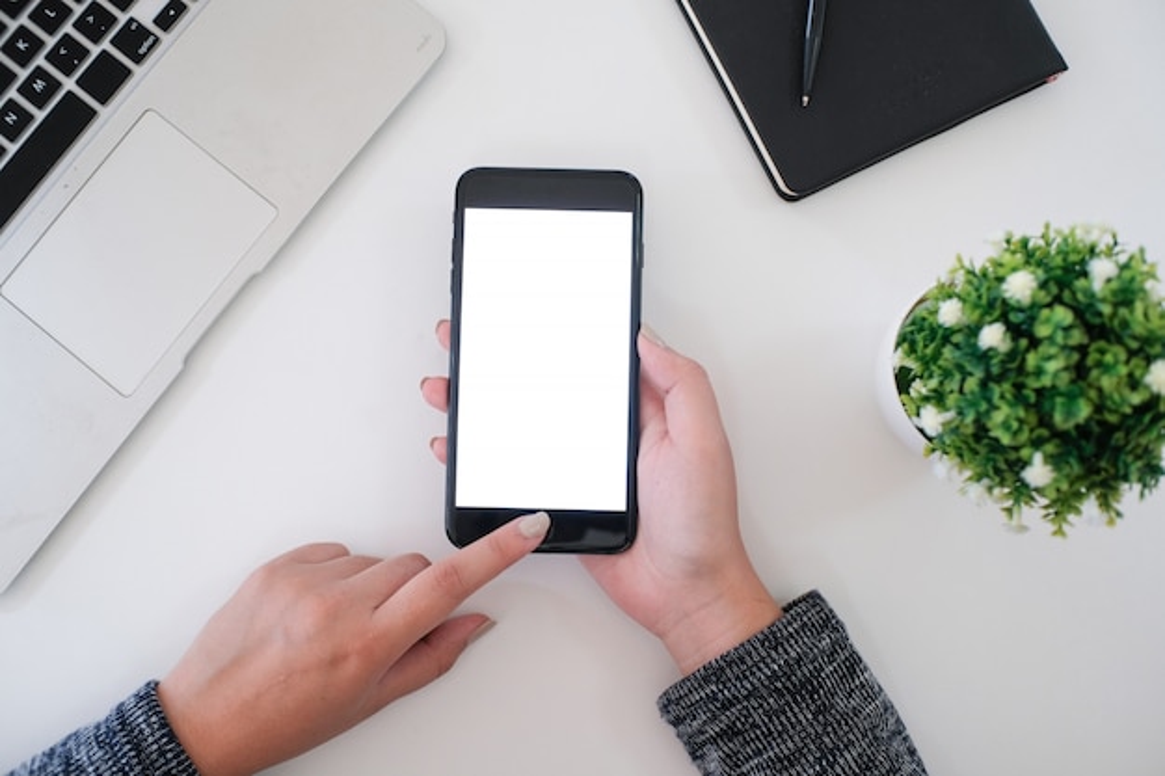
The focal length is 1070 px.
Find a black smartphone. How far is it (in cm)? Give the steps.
Pixel: (546, 354)
Endpoints: (542, 548), (546, 172)
Size in the image = √((546 - 542)² + (548 - 172)²) = 376 px
Actual size ≈ 15.6 cm
Depth = focal length × actual size / size in the image = 1070 × 15.6 / 376 = 44.4 cm
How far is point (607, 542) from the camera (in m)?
0.440
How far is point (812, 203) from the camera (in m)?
0.468
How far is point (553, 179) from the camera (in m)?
0.443
